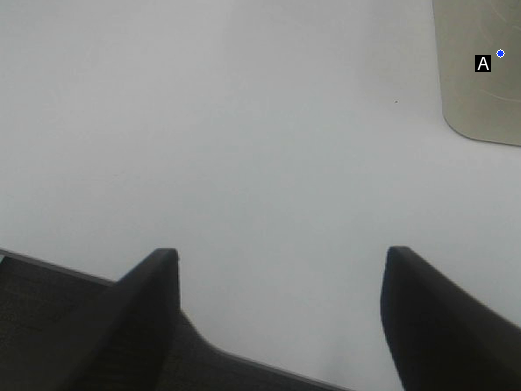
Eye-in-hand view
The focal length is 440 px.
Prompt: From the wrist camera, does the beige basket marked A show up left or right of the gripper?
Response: right

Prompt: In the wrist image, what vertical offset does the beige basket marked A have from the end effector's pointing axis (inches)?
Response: up: 1.2

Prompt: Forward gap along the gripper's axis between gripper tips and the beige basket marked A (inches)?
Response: 9.8

